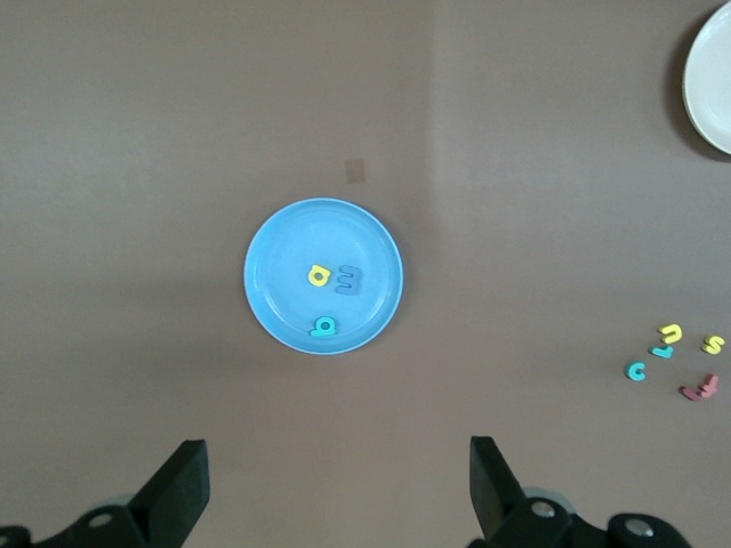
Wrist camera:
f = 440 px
> If you stretched a string from the blue plate at (275, 291) straight to pixel (536, 460), how long would it be?
a: 43cm
b: 23cm
a
> Pixel (367, 292) — depth?
a: 221cm
b: 113cm
c: 58cm
d: 434cm
c
> Let me know whether the blue plate at (275, 291) is farther from the camera than 100cm.
a: No
b: Yes
a
> Distance of pixel (536, 460) from the lens?
a: 20cm
b: 35cm
c: 62cm
d: 11cm
c
> From this vantage point, how far off is pixel (254, 492)?
a: 132cm
b: 62cm
c: 29cm
b
